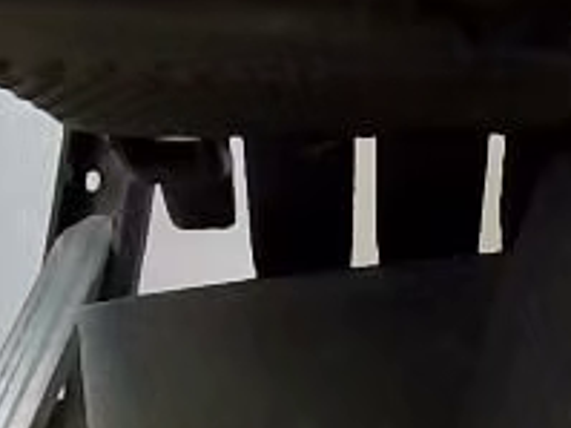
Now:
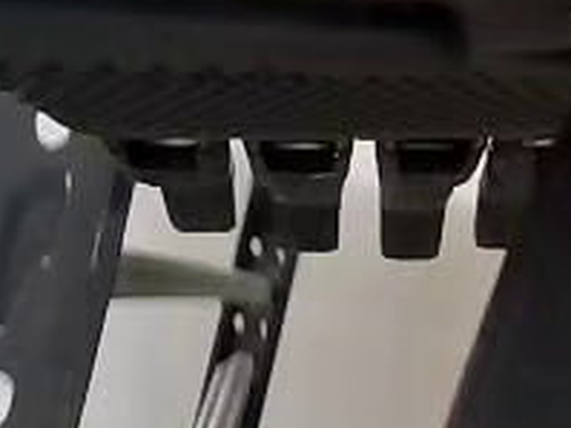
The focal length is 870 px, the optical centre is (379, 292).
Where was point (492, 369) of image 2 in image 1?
on the gripper
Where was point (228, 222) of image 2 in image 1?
on the gripper
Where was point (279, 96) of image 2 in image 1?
on the gripper
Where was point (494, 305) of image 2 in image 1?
on the gripper
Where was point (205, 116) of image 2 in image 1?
on the gripper
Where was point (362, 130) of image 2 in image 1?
on the gripper
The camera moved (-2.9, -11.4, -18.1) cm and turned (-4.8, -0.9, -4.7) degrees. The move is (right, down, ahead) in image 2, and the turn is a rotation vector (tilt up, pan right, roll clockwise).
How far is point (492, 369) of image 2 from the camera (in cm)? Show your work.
Same point in image 1: it moves with the camera, so can't triangulate
Estimated depth ≈ 7.2 cm
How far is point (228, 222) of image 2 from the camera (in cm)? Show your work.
Same point in image 1: it moves with the camera, so can't triangulate
Estimated depth ≈ 15.0 cm
